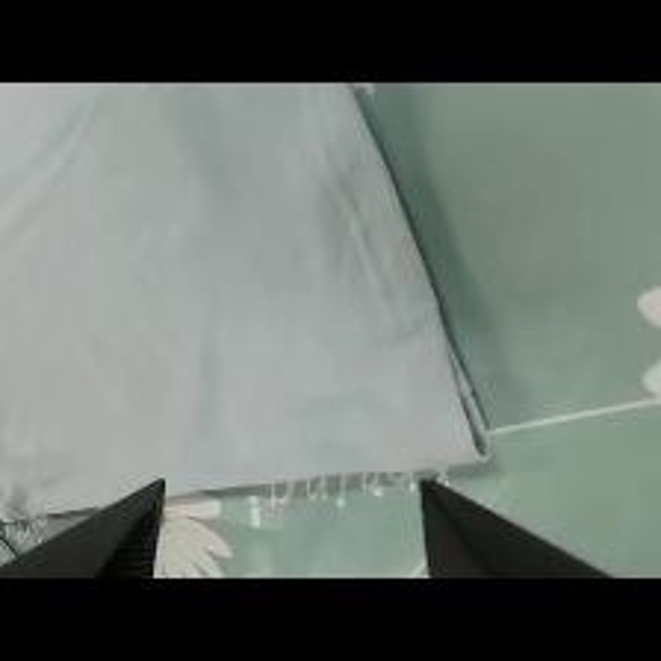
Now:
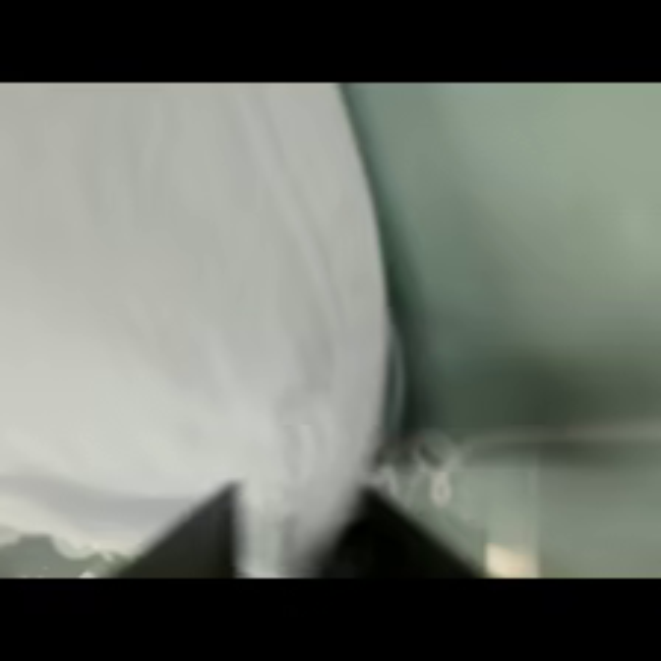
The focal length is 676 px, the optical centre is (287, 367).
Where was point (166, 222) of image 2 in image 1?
[268, 294]
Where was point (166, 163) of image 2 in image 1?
[274, 257]
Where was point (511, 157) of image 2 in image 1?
[472, 247]
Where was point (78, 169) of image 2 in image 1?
[217, 261]
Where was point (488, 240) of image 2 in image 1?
[462, 297]
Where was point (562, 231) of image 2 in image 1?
[501, 289]
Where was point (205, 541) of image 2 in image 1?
on the gripper
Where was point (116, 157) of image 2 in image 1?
[243, 254]
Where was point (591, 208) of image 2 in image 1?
[515, 274]
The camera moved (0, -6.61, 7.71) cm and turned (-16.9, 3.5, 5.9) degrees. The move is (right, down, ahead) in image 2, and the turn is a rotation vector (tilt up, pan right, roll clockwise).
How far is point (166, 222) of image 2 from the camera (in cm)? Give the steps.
In image 1: (268, 294)
Lens distortion: small
With the camera's turn undone = (268, 294) rotated by (16.9, -3.5, -5.9) degrees = (204, 84)
Shift in y = 84 - 222 = -138 px
Pixels from centre = 84 - 367 = -283 px
Depth = (focal length × move down - pixels from centre × move ahead) / shift = (676 × (-6.61) - (-283) × 7.71) / (-138) = (-4468.36 - (-2181.93)) / (-138) = -2286.43 / (-138) = 16.6 cm
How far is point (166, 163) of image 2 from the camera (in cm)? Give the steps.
In image 1: (274, 257)
Lens distortion: small
With the camera's turn undone = (274, 257) rotated by (16.9, -3.5, -5.9) degrees = (206, 39)
Shift in y = 39 - 163 = -124 px
Pixels from centre = 39 - 367 = -328 px
Depth = (focal length × move down - pixels from centre × move ahead) / shift = (676 × (-6.61) - (-328) × 7.71) / (-124) = (-4468.36 - (-2528.88)) / (-124) = -1939.48 / (-124) = 15.6 cm
